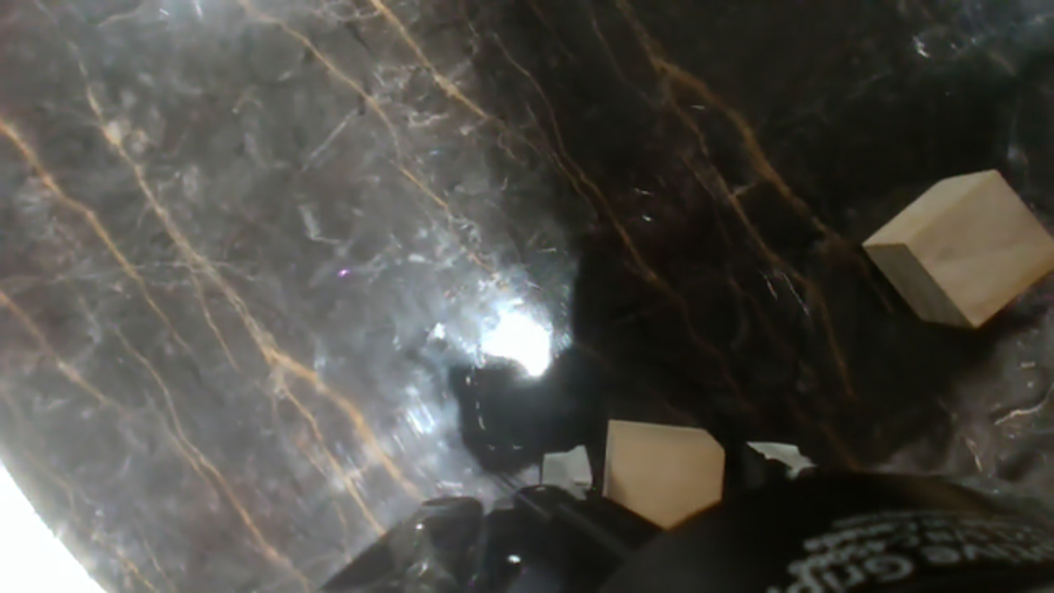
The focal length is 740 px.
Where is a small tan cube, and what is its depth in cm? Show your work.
Position in the image: (960, 252)
Opposite edges: (920, 196), (1005, 303)
Size in the image = sqrt((1005 - 920)^2 + (303 - 196)^2) = 137 px
Physical size ≈ 3.8 cm
Distance = focal length * physical size / size in the image = 740 * 3.8 / 137 = 20.5 cm
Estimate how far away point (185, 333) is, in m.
0.231
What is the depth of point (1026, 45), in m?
0.219
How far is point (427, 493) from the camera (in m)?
0.232
